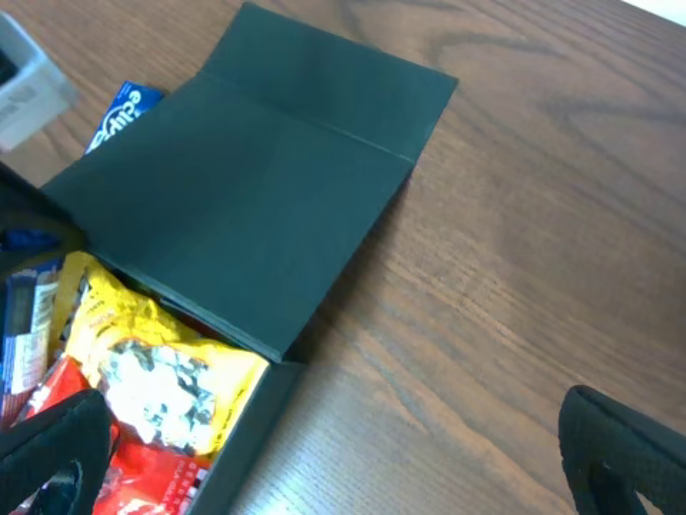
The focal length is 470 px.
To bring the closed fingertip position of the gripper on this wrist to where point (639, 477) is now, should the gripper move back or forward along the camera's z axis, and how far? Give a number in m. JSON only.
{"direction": "back", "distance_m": 0.025}

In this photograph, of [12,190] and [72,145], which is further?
[72,145]

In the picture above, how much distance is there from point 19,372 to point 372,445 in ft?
0.738

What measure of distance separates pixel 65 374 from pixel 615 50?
17.41 inches

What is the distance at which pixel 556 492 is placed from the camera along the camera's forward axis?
28.8 centimetres

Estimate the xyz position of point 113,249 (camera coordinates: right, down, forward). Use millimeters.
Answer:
(-134, -5, 266)

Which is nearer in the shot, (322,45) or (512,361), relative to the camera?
(512,361)

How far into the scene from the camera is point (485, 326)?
12.43 inches

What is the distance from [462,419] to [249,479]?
0.486 feet

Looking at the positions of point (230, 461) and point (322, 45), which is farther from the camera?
point (322, 45)

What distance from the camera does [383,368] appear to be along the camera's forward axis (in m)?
0.317

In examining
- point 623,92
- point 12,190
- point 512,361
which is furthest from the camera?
point 623,92

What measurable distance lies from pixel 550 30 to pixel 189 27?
0.986ft

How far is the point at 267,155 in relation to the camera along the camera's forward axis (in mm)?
325

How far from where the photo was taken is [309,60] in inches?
14.54

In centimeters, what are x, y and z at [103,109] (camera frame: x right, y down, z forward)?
(-20.8, -12.9, 39.4)

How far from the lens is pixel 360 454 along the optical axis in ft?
1.006

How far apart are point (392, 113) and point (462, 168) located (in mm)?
67

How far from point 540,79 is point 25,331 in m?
0.392

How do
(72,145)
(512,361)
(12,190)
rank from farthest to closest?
(72,145)
(512,361)
(12,190)

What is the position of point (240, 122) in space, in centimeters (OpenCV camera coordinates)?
(-7.6, -10.0, 34.0)

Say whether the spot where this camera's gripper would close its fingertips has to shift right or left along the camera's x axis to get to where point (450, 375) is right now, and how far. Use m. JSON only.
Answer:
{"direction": "right", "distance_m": 0.075}

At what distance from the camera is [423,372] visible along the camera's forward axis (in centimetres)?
31.4

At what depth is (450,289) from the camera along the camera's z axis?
32.4cm

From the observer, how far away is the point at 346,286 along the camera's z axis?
13.12 inches

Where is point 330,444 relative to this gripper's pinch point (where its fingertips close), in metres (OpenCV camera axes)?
(-0.005, 0.090, 0.215)

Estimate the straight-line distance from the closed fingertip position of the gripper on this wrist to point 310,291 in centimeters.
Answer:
17.5
